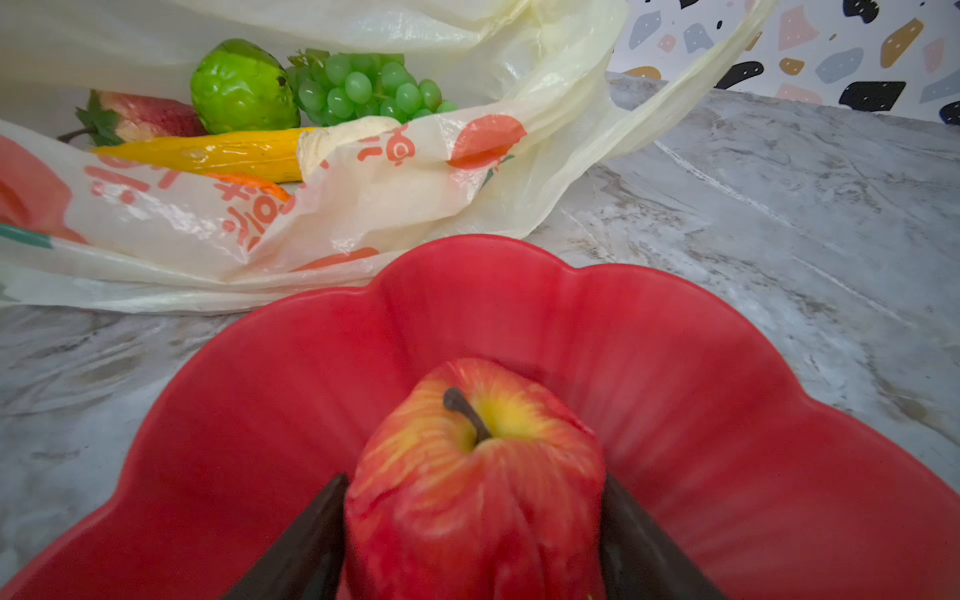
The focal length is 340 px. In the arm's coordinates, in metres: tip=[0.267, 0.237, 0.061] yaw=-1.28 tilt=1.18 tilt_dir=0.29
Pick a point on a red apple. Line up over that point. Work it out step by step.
Red apple: pixel (475, 513)
Where the gripper would land: (475, 490)
Gap right in the picture ≈ 0.000 m
Gap up in the picture ≈ -0.010 m
Picture right, in the arm's axes = (cos(yaw), sin(yaw)) = (cos(-1.28), sin(-1.28)) = (0.287, -0.958)
Picture up, in the arm's axes = (-sin(yaw), cos(yaw)) = (0.958, 0.287)
Move = gap right × picture right + gap up × picture up = 0.000 × (0.287, -0.958) + (-0.010) × (0.958, 0.287) = (-0.010, -0.003) m
New position = tip + move = (0.267, 0.237) + (-0.010, -0.003) = (0.257, 0.234) m
Length of the move = √((-0.010)² + (-0.003)²) = 0.010 m
Lined up to begin with (within 0.02 m)? 0.010 < 0.02, so yes
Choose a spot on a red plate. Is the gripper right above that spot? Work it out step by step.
Red plate: pixel (801, 509)
Where the gripper would land: (475, 490)
Gap right in the picture ≈ 0.110 m
Gap up in the picture ≈ 0.001 m
Picture right, in the arm's axes = (cos(yaw), sin(yaw)) = (cos(-1.28), sin(-1.28)) = (0.287, -0.958)
Picture up, in the arm's axes = (-sin(yaw), cos(yaw)) = (0.958, 0.287)
Move = gap right × picture right + gap up × picture up = 0.110 × (0.287, -0.958) + 0.001 × (0.958, 0.287) = (0.033, -0.105) m
New position = tip + move = (0.267, 0.237) + (0.033, -0.105) = (0.300, 0.132) m
Length of the move = √(0.033² + (-0.105)²) = 0.110 m
Lined up (within 0.02 m)? 0.110 ≥ 0.02, so no
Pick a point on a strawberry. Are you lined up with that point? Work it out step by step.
Strawberry: pixel (121, 117)
Where the gripper would land: (475, 490)
Gap right in the picture ≈ -0.223 m
Gap up in the picture ≈ 0.191 m
Picture right, in the arm's axes = (cos(yaw), sin(yaw)) = (cos(-1.28), sin(-1.28)) = (0.287, -0.958)
Picture up, in the arm's axes = (-sin(yaw), cos(yaw)) = (0.958, 0.287)
Move = gap right × picture right + gap up × picture up = -0.223 × (0.287, -0.958) + 0.191 × (0.958, 0.287) = (0.119, 0.268) m
New position = tip + move = (0.267, 0.237) + (0.119, 0.268) = (0.386, 0.505) m
Length of the move = √(0.119² + 0.268²) = 0.293 m
Lined up (within 0.02 m)? 0.293 ≥ 0.02, so no
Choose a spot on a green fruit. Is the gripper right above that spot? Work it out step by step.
Green fruit: pixel (241, 92)
Where the gripper would land: (475, 490)
Gap right in the picture ≈ -0.161 m
Gap up in the picture ≈ 0.225 m
Picture right, in the arm's axes = (cos(yaw), sin(yaw)) = (cos(-1.28), sin(-1.28)) = (0.287, -0.958)
Picture up, in the arm's axes = (-sin(yaw), cos(yaw)) = (0.958, 0.287)
Move = gap right × picture right + gap up × picture up = -0.161 × (0.287, -0.958) + 0.225 × (0.958, 0.287) = (0.169, 0.219) m
New position = tip + move = (0.267, 0.237) + (0.169, 0.219) = (0.436, 0.456) m
Length of the move = √(0.169² + 0.219²) = 0.277 m
Lined up (within 0.02 m)? 0.277 ≥ 0.02, so no
